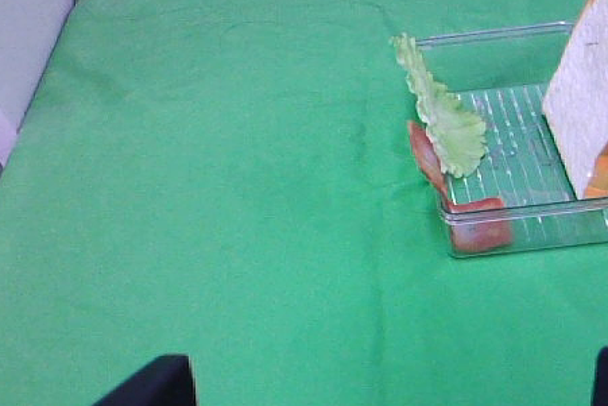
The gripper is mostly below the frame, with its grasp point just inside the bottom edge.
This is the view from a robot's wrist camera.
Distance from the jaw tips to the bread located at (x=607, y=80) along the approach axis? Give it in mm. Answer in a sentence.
The forward offset of the bread located at (x=607, y=80) from the gripper's fingertips along the gripper's pointing direction is 328 mm.

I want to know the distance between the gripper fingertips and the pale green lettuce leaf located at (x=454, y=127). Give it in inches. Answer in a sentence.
The Euclidean distance from the gripper fingertips to the pale green lettuce leaf located at (x=454, y=127) is 16.3 in.

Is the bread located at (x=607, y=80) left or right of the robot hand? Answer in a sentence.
With the gripper as reference, the bread located at (x=607, y=80) sits to the right.

